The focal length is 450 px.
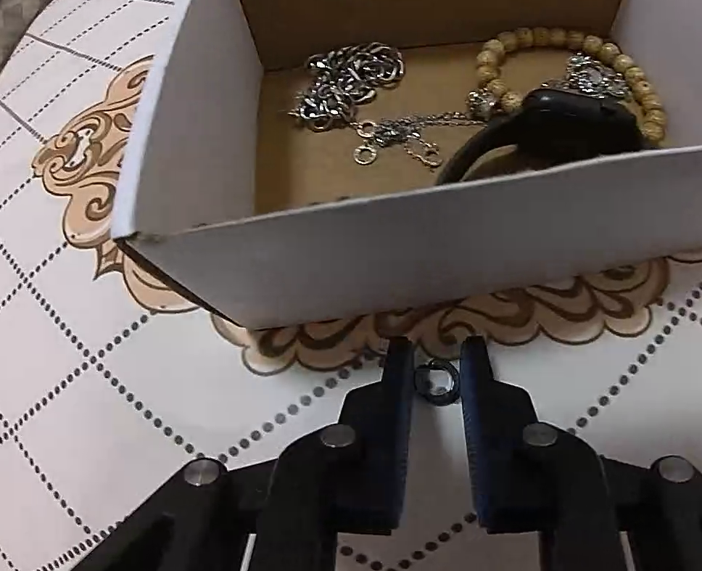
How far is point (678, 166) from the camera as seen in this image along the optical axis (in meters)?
0.070

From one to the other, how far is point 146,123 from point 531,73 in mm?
151

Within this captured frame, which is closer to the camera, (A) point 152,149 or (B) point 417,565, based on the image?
(A) point 152,149

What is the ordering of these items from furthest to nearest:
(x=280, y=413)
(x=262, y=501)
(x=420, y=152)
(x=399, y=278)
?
1. (x=420, y=152)
2. (x=280, y=413)
3. (x=399, y=278)
4. (x=262, y=501)

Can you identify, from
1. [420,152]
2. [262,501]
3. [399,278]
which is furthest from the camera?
[420,152]

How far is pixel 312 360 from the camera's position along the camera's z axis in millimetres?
137

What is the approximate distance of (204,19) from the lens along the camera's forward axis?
114 millimetres

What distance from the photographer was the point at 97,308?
0.155m

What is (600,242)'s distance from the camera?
10.4 centimetres

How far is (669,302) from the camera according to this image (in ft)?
0.401

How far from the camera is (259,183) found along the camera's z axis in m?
0.160

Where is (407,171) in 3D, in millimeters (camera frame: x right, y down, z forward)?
(20, -40, 152)

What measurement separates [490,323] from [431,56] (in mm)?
116

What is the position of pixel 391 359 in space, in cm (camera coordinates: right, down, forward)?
(1.0, 1.9, 11.3)

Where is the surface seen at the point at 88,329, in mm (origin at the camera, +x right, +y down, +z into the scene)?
(-104, 20, 153)

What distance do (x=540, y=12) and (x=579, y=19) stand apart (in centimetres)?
2.1

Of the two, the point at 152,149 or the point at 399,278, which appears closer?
the point at 152,149

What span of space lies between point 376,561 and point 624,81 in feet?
0.676

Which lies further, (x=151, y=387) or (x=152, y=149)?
(x=151, y=387)

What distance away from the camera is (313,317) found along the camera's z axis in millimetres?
134

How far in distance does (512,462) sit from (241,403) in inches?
3.45

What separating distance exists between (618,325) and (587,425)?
0.113 ft

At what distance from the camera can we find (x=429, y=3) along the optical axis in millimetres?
150
